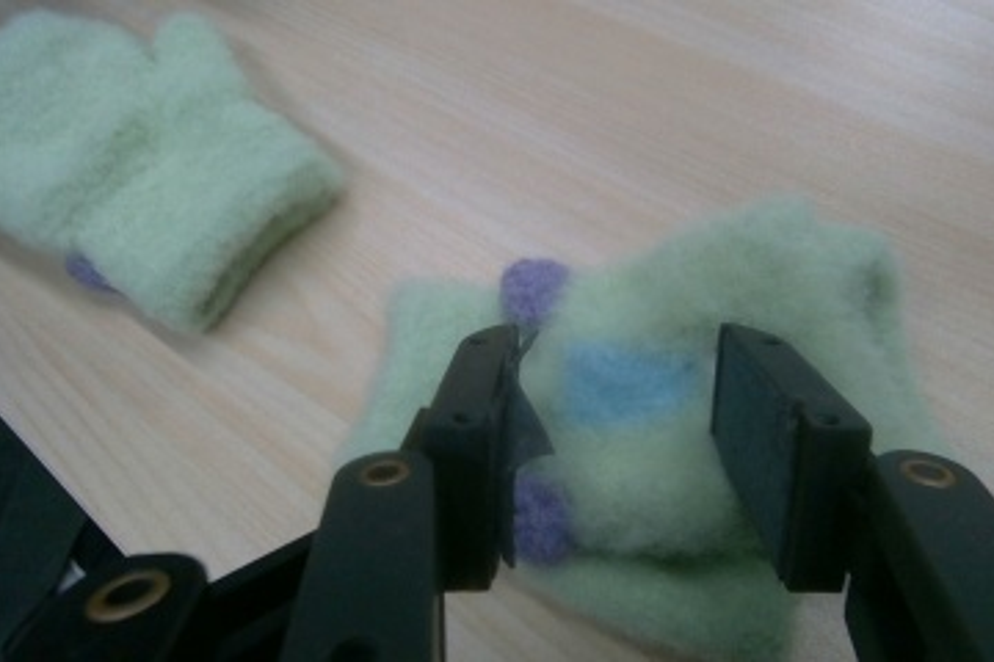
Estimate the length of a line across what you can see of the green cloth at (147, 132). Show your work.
Real size ~ 7.4 cm
Edge pixels: (34, 247), (227, 53)
Size in pixels = sqrt((227 - 34)**2 + (247 - 53)**2) = 274 px
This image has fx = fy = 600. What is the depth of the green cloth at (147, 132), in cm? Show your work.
Distance = focal length * real size / size in pixels = 600 * 7.4 / 274 = 16.2 cm
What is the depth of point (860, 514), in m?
0.07
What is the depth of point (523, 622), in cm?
11.4
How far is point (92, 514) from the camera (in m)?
0.13
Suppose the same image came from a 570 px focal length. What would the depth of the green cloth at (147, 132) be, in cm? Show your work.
Distance = focal length * real size / size in pixels = 570 * 7.4 / 274 = 15.4 cm
